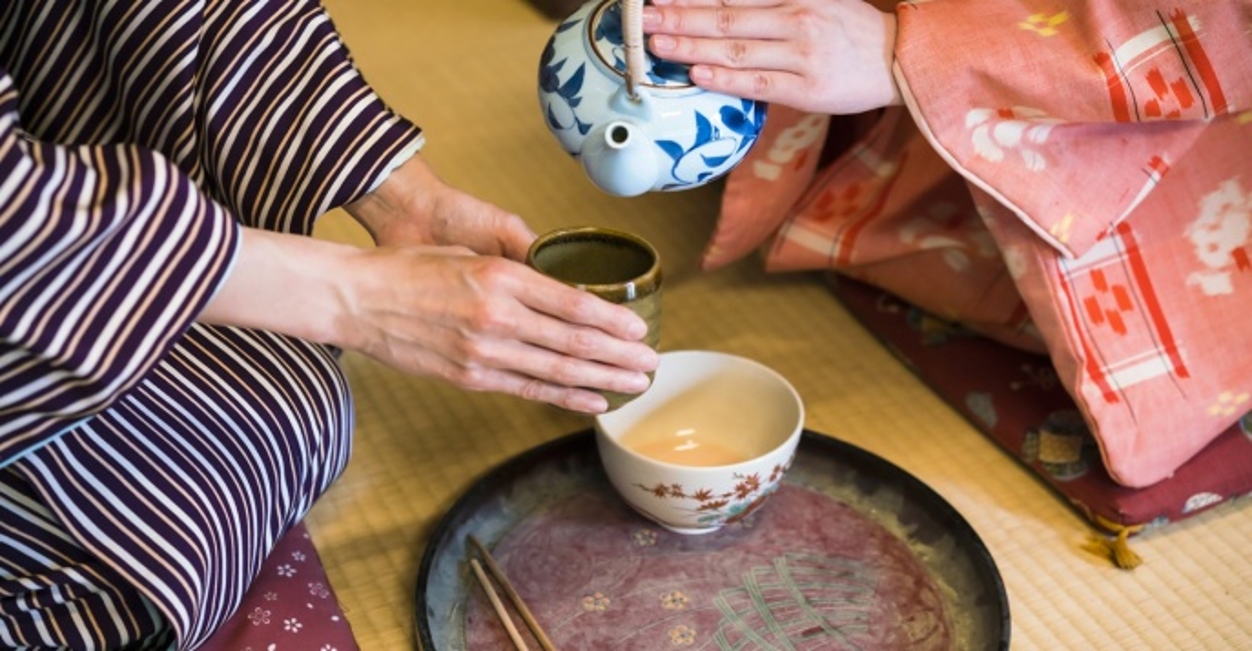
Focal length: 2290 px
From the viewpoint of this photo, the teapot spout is 1.25 metres away.
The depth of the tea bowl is 1.43 metres.
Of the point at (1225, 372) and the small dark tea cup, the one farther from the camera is the point at (1225, 372).
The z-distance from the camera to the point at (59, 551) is 1.21 metres.
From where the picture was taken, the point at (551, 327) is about 1.18 metres away.
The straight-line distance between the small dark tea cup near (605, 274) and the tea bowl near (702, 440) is 0.22 metres.
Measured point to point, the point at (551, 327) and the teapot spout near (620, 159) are 0.12 metres apart.
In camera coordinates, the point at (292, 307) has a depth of 1.16 metres.
